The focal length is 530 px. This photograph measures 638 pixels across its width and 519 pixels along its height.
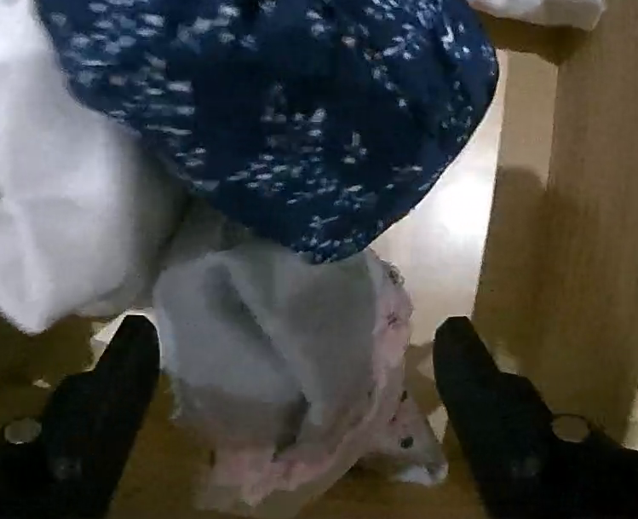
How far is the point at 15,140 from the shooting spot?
60mm

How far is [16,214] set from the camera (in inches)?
2.43

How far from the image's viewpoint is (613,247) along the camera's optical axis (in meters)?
0.126

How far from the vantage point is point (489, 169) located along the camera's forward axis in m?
0.164

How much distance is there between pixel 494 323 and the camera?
17.0 centimetres

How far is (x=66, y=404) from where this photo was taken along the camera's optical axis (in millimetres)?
74

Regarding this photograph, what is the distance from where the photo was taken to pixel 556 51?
15.7cm

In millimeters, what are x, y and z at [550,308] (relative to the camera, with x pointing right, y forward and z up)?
(75, 157, -18)

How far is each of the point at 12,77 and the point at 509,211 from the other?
0.151 metres

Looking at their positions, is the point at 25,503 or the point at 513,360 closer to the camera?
the point at 25,503

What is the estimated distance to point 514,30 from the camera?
6.18 inches

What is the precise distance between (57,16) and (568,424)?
0.298 ft

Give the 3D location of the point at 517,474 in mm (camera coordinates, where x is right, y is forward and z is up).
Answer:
(28, 67, -32)

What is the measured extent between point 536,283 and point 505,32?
86 millimetres

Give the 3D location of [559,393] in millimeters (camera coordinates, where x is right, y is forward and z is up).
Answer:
(72, 144, -43)

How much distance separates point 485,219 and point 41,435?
0.143 meters

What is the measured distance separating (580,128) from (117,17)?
0.143 meters

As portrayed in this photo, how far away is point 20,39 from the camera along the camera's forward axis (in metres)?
0.058

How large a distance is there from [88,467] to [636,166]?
0.449 ft

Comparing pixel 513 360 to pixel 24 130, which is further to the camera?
pixel 513 360
